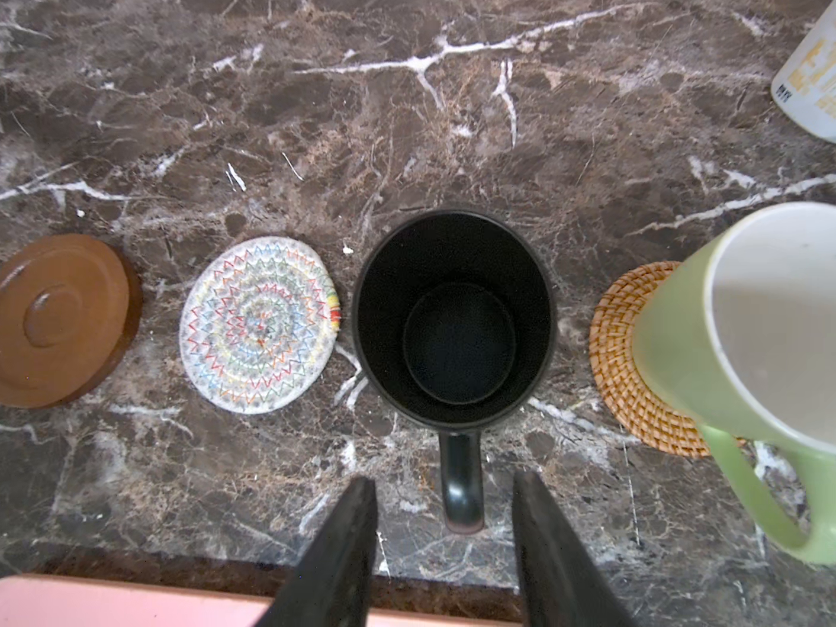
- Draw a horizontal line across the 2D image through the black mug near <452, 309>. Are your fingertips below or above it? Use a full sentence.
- In the 2D image, the fingertips are below the black mug near <452, 309>.
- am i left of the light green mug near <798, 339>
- yes
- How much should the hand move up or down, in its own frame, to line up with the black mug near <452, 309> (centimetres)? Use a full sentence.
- In the gripper's own frame, the vertical correction needed to align with the black mug near <452, 309> is 4.5 cm down.
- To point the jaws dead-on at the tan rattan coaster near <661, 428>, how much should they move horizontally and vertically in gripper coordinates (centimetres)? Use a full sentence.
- Aligning the claw with the tan rattan coaster near <661, 428> in the gripper frame takes 12.2 cm to the right and 8.9 cm down.
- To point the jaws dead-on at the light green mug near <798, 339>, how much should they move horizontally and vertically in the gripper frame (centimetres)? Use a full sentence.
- To line the gripper up with the light green mug near <798, 339> in its own frame, it should move 16.7 cm to the right and 2.4 cm down.
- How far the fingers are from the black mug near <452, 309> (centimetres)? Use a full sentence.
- Distance from the claw tips to the black mug near <452, 309> is estimated at 15.7 cm.
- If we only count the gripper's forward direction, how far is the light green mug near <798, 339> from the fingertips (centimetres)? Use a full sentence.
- The gripper's remaining advance to be level with the light green mug near <798, 339> is 9.4 cm.
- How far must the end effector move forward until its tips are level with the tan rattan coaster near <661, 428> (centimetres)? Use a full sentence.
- The approach-axis offset between the TCP and the tan rattan coaster near <661, 428> is 10.4 cm.
